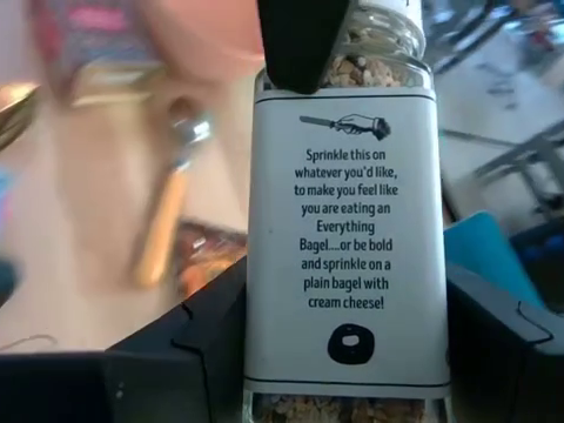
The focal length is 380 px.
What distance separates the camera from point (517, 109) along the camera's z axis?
3.903 m

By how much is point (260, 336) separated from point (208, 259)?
0.768 feet

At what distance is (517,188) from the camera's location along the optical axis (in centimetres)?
307.7

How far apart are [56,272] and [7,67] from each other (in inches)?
6.33

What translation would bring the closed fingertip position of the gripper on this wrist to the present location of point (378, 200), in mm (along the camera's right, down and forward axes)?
(2, -20, -26)

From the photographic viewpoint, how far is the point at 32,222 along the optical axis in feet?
0.829

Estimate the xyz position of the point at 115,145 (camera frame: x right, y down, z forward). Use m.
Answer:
(-0.131, -0.053, 0.312)

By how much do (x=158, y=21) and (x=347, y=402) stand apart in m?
0.338

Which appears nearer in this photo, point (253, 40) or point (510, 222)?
point (253, 40)

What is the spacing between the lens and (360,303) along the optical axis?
7.8 cm

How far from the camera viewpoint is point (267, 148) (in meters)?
0.086

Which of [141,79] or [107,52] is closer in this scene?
[107,52]

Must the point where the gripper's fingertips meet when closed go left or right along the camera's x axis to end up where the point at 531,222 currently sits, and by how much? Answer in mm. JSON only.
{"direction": "right", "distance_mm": 2055}

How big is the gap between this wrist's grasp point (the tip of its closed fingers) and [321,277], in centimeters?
3.1

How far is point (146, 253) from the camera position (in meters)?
0.281

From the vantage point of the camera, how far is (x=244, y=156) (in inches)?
15.25

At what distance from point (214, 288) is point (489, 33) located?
396.1 cm

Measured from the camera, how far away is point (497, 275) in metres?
0.495

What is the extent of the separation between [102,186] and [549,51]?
4.717 m

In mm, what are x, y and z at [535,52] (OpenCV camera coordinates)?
(2636, -1660, 3752)

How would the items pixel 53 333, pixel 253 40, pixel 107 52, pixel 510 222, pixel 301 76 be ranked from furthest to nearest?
1. pixel 510 222
2. pixel 253 40
3. pixel 107 52
4. pixel 53 333
5. pixel 301 76

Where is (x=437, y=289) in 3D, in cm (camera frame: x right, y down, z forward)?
(3.2, 1.6, 7.7)

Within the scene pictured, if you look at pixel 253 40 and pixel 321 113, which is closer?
pixel 321 113

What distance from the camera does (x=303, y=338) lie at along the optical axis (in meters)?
0.077

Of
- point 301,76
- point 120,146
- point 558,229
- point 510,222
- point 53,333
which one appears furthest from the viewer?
point 510,222

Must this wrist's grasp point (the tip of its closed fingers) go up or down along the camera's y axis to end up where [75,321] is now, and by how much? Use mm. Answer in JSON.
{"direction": "down", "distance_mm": 49}

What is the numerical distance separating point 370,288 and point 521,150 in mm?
3289
